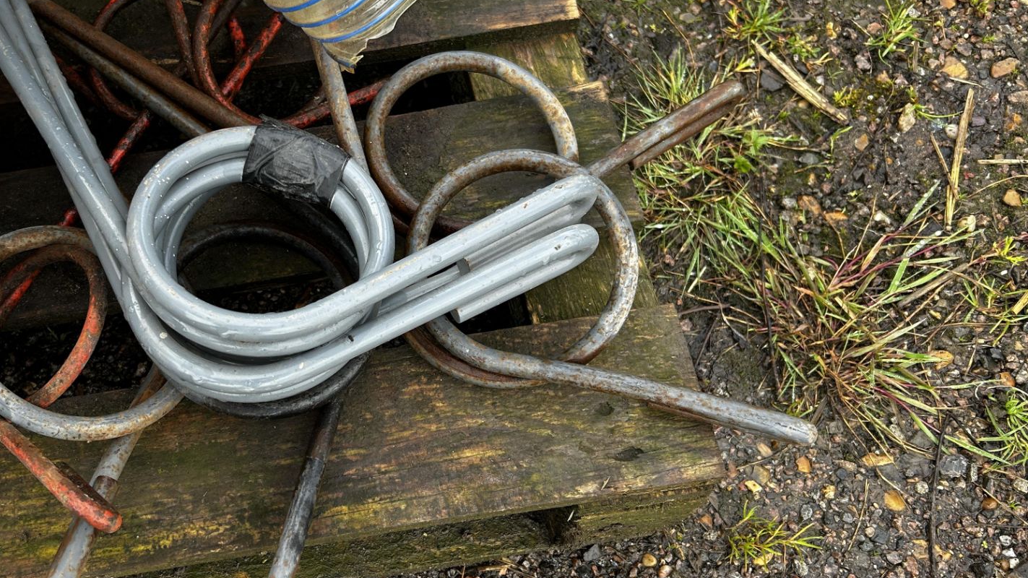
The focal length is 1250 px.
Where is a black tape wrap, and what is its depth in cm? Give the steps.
Position in the image: (294, 164)
Opposite edges: (249, 147), (338, 180)
Span in the image = sqrt((338 - 249)^2 + (180 - 147)^2) = 95 px
Actual span: about 5.3 cm
Depth = focal length * actual span / span in the image = 1250 * 5.3 / 95 = 69.7 cm
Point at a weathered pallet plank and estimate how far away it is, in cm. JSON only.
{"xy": [443, 18], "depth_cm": 86.8}
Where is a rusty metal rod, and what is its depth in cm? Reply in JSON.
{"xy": [80, 537], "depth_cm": 69.2}
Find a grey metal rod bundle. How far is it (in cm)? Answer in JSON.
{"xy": [176, 200], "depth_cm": 71.1}
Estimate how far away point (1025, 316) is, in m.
0.981
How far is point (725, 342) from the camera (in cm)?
97.8
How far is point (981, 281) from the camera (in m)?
0.990
